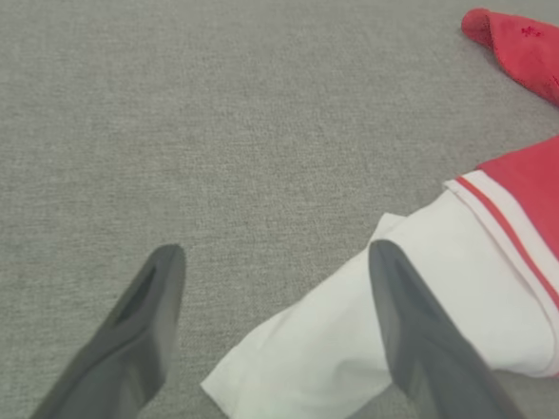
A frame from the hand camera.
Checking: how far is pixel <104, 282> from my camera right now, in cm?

Around 17.7 cm

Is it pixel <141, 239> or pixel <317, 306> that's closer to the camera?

Pixel <317, 306>

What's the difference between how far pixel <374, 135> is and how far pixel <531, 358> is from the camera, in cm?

Around 8.9 cm

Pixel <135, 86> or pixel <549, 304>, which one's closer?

Pixel <549, 304>

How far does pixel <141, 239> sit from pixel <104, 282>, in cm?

Around 2.2 cm

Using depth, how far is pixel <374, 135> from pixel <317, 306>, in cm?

Around 11.5 cm

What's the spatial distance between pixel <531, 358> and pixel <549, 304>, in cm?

Around 1.9 cm

